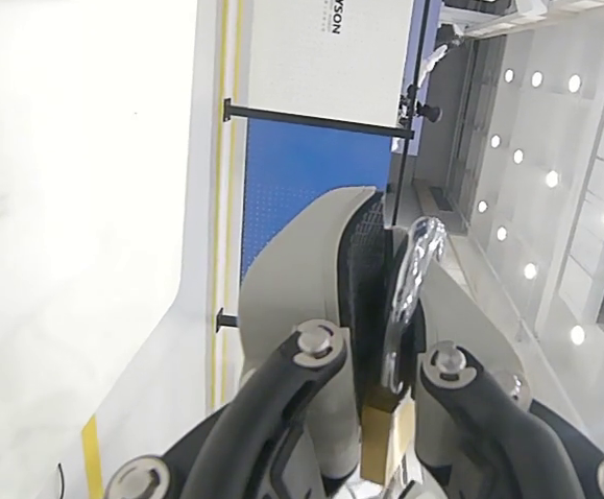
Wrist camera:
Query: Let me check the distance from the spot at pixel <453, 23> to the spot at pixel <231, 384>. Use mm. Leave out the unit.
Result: 10591
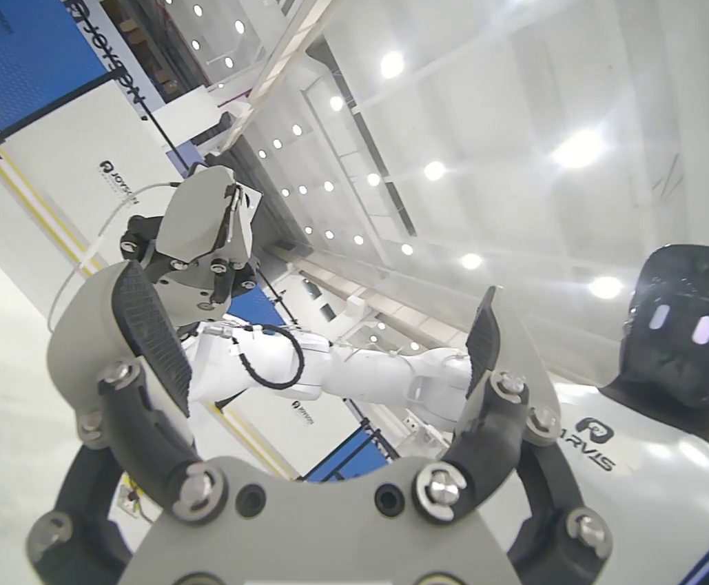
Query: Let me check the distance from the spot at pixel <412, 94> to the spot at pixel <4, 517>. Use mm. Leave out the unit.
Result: 8872
